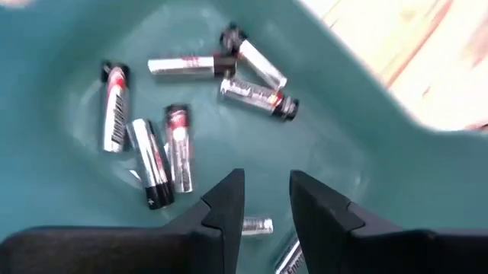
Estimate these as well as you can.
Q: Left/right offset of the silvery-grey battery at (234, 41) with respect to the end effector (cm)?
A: That's 1.7cm left.
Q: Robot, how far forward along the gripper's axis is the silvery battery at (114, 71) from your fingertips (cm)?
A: About 3.7cm.
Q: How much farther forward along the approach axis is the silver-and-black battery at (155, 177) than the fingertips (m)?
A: About 0.019m.
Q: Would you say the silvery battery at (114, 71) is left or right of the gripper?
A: Left, judging by the image.
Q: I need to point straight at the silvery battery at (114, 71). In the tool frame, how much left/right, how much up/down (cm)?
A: It's 7.9cm left and 4.5cm up.
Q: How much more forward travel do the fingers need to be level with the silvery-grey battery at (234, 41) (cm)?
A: I'd say 5.7cm.
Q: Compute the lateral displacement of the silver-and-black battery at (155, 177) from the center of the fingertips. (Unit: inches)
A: 2.3in left, approximately.
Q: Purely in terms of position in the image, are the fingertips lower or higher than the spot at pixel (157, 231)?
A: In the image, the fingertips appear higher than the spot at pixel (157, 231).
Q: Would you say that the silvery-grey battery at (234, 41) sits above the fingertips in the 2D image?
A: Yes.
